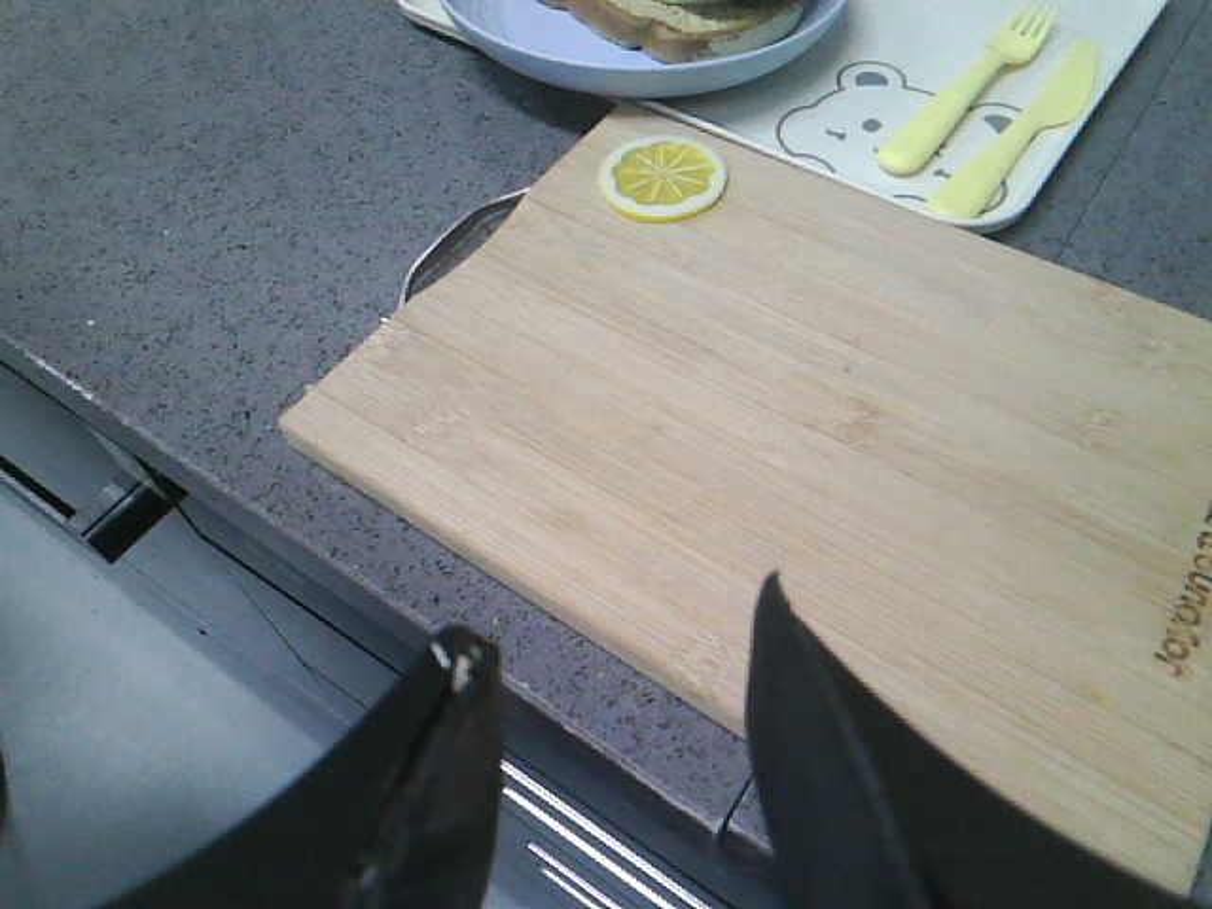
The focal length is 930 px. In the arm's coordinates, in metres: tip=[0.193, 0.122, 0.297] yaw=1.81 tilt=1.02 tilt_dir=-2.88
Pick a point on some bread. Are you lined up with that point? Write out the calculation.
Bread: pixel (675, 36)
Going straight down, the gripper lands: below the image
Error right in the image ≈ 0.027 m
Error up in the image ≈ 0.398 m
Image right, in the arm's axes = (cos(yaw), sin(yaw)) = (cos(1.81), sin(1.81)) = (-0.237, 0.972)
Image up, in the arm's axes = (-sin(yaw), cos(yaw)) = (-0.972, -0.237)
Move = error right · image right + error up · image up = 0.027 · (-0.237, 0.972) + 0.398 · (-0.972, -0.237) = (-0.393, -0.068) m
New position = tip + move = (0.193, 0.122) + (-0.393, -0.068) = (-0.200, 0.054) m
Distance to move = √((-0.393)² + (-0.068)²) = 0.399 m
Lined up (within 0.02 m)? 0.399 ≥ 0.02, so no
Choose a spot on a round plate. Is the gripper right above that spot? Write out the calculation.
Round plate: pixel (616, 74)
Going straight down, the gripper lands: below the image
Error right in the image ≈ -0.002 m
Error up in the image ≈ 0.362 m
Image right, in the arm's axes = (cos(yaw), sin(yaw)) = (cos(1.81), sin(1.81)) = (-0.237, 0.972)
Image up, in the arm's axes = (-sin(yaw), cos(yaw)) = (-0.972, -0.237)
Move = error right · image right + error up · image up = -0.002 · (-0.237, 0.972) + 0.362 · (-0.972, -0.237) = (-0.351, -0.088) m
New position = tip + move = (0.193, 0.122) + (-0.351, -0.088) = (-0.158, 0.034) m
Distance to move = √((-0.351)² + (-0.088)²) = 0.362 m
Lined up (within 0.02 m)? 0.362 ≥ 0.02, so no
